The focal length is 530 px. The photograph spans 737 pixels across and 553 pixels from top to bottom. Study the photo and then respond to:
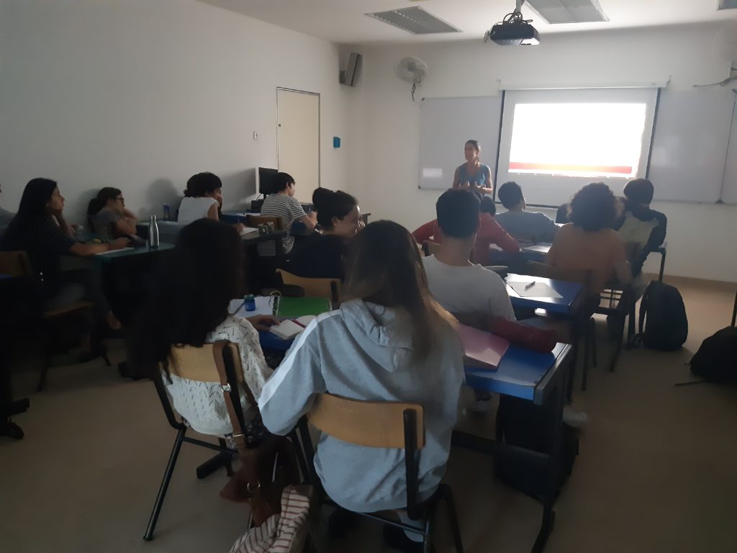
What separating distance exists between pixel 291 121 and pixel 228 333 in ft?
16.9

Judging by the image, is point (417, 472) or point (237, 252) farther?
point (237, 252)

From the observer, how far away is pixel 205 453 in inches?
97.2

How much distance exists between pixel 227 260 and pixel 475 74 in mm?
5865

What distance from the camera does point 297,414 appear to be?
1.39 metres

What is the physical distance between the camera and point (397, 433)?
1310 mm

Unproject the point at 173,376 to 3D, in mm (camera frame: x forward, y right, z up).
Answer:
(1776, -653, -333)

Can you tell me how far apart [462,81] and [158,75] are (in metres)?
3.75

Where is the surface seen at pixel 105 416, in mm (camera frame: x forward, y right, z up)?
(2789, -1380, -735)

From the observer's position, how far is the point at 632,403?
118 inches

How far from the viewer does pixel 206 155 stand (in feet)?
17.5

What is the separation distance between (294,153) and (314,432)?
456cm

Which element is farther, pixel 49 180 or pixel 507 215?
pixel 507 215

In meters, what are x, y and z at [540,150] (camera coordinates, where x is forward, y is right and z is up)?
(6.55, 2.12, 1.55)

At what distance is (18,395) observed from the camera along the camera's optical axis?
3006 millimetres

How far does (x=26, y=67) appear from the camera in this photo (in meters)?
3.81

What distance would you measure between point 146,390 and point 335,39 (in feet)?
17.1

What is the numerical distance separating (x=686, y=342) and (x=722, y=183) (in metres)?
2.63

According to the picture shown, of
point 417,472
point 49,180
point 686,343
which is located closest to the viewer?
point 417,472

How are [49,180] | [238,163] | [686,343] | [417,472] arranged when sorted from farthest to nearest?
1. [238,163]
2. [686,343]
3. [49,180]
4. [417,472]

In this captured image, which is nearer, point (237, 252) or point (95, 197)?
point (237, 252)

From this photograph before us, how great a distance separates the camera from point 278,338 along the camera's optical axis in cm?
189

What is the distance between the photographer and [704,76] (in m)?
5.53
